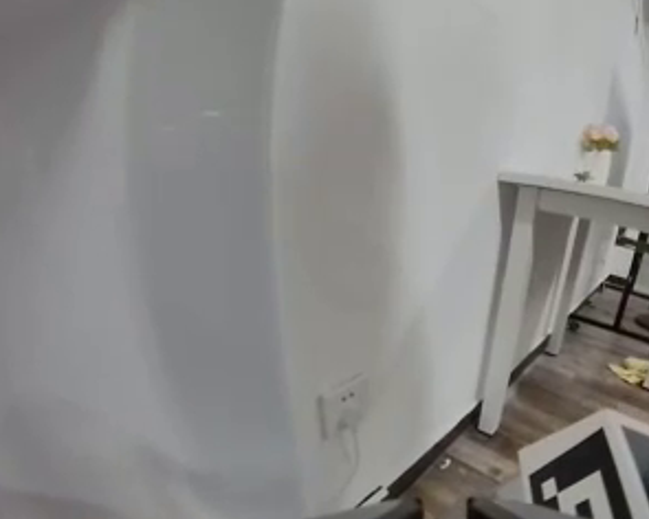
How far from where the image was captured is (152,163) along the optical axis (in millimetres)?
293

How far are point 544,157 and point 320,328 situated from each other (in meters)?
0.78

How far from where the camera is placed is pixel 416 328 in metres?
0.58

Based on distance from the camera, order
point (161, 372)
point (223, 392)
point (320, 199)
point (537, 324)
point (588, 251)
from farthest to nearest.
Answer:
point (588, 251), point (537, 324), point (320, 199), point (223, 392), point (161, 372)

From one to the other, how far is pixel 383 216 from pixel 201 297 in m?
0.26

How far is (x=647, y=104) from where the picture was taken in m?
1.99

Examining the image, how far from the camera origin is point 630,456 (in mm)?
70

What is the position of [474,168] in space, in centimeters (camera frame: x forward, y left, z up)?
(59.5, -26.8, 18.3)

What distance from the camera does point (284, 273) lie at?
397 mm

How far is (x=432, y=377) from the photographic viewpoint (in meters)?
0.65

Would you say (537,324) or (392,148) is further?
(537,324)

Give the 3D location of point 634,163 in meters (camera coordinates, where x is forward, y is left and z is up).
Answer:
(2.009, -2.408, 0.965)

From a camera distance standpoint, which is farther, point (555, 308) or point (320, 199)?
point (555, 308)

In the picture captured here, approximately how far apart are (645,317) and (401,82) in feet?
7.21

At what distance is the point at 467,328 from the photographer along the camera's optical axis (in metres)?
0.71

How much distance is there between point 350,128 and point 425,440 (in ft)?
2.21

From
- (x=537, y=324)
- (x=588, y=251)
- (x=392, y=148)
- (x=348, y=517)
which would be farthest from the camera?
(x=588, y=251)

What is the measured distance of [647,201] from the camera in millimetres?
421

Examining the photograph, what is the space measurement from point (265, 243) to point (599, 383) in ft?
4.39

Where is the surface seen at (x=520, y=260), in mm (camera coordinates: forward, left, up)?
(684, -440, 14)

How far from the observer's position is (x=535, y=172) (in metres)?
0.77

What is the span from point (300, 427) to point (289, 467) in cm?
6.4

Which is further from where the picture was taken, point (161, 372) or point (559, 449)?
point (161, 372)
